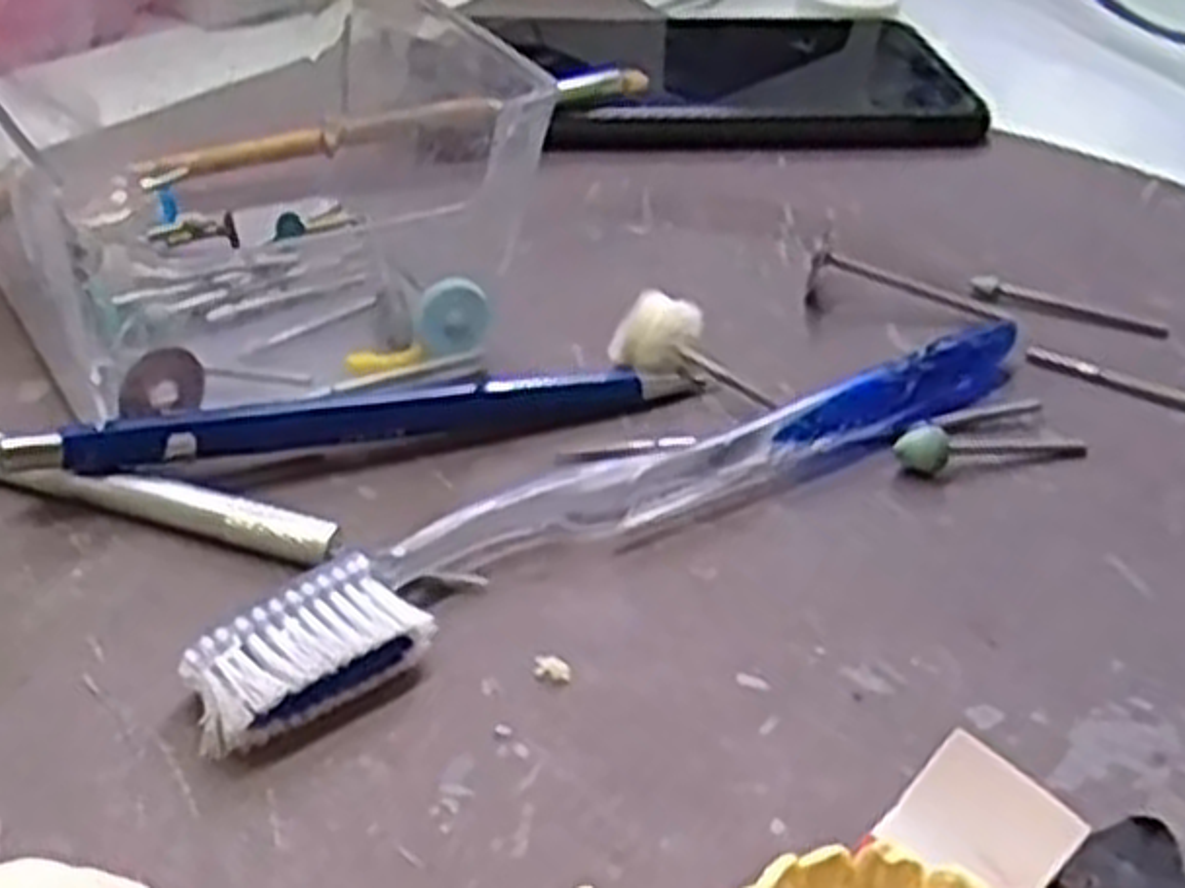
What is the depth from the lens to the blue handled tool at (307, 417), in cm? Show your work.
Opposite edges: (0, 459), (696, 383)
True span across the view ≈ 13.1 cm
Span in pixels = √((696 - 0)² + (459 - 383)²) = 700 px
Focal length ≈ 1480 px
Depth = focal length · true span / span in pixels = 1480 · 13.1 / 700 = 27.7 cm
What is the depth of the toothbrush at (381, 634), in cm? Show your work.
Opposite edges: (202, 708), (1012, 322)
True span across the view ≈ 16.0 cm
Span in pixels = √((1012 - 202)² + (708 - 322)²) = 897 px
Depth = focal length · true span / span in pixels = 1480 · 16.0 / 897 = 26.4 cm
